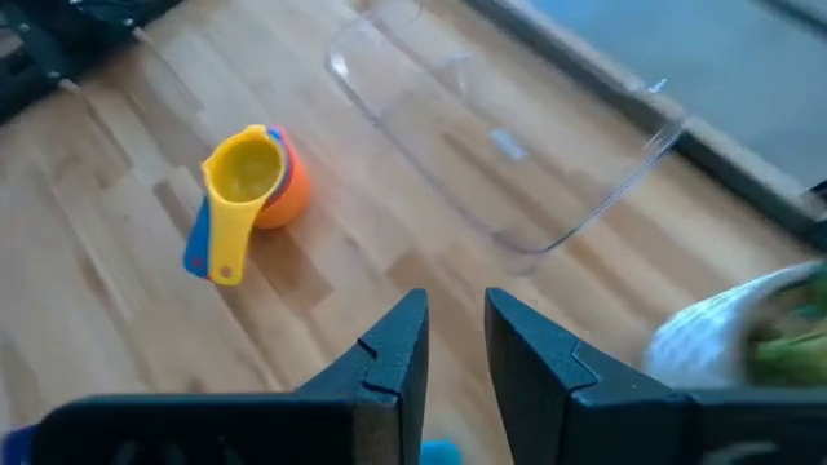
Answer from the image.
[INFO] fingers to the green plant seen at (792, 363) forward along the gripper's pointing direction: 7.3 centimeters
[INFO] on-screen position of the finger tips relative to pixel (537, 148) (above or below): Below
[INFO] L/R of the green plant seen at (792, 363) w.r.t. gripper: Right
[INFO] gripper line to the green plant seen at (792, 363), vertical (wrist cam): Down 7.5 centimeters
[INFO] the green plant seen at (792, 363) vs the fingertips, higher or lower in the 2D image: Lower
